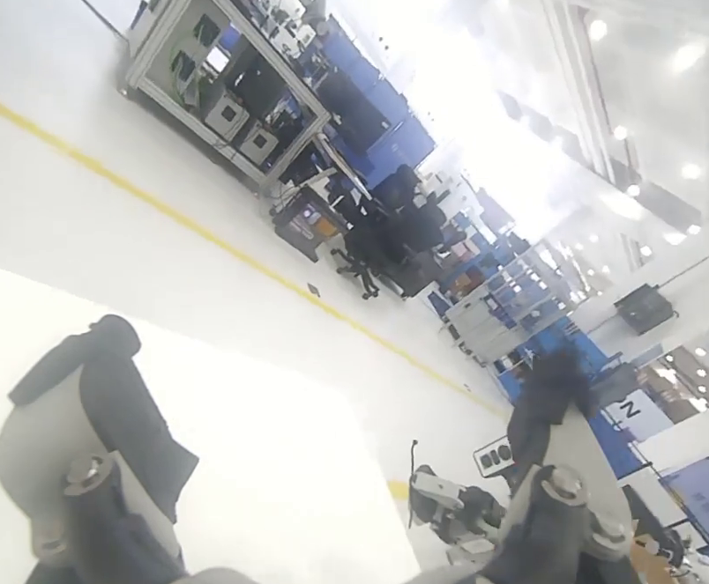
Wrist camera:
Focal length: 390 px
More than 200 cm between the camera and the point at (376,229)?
Yep.
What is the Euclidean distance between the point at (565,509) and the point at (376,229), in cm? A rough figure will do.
431 cm.
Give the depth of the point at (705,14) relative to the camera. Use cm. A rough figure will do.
437 cm.
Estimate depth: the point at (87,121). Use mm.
2260 mm.
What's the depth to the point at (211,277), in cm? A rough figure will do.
217 cm.
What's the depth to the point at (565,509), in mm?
72 mm.
